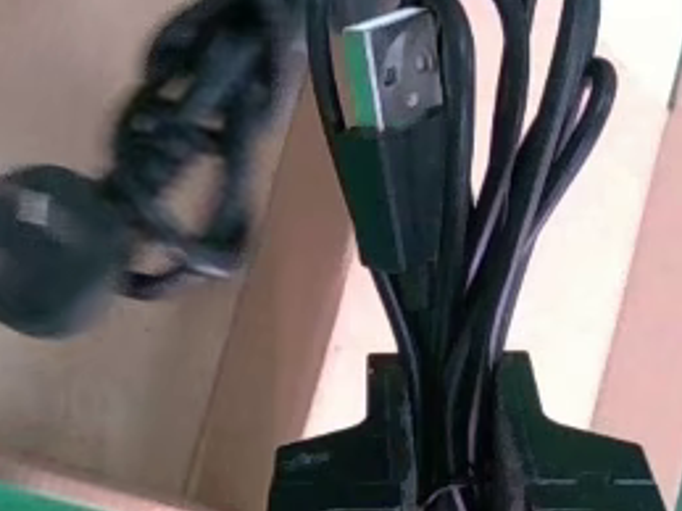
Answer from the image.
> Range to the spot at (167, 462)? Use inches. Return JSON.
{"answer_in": 14.7}
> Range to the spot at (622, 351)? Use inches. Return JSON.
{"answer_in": 18.9}
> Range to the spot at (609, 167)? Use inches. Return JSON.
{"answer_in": 19.0}
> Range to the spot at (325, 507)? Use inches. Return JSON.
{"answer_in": 4.7}
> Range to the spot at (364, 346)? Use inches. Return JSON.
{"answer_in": 14.2}
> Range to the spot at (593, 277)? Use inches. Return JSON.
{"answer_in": 18.7}
